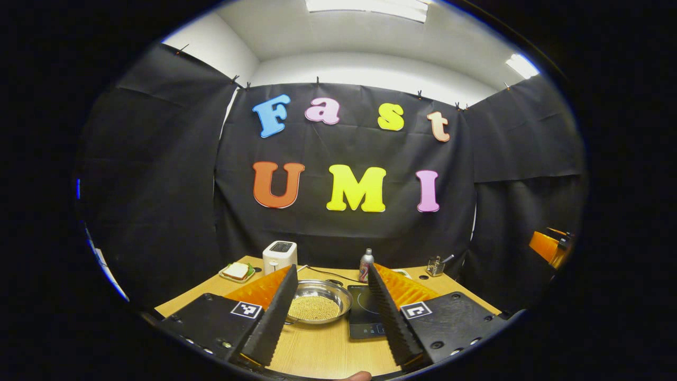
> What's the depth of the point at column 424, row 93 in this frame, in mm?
About 1002 millimetres
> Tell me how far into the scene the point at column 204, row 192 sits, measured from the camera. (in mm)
About 742 millimetres
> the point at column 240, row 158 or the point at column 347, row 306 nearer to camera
The point at column 347, row 306
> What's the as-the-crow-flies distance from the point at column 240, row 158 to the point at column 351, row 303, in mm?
About 988 millimetres
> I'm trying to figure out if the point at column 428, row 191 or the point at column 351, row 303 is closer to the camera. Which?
The point at column 351, row 303
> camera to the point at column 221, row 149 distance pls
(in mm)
About 847 millimetres
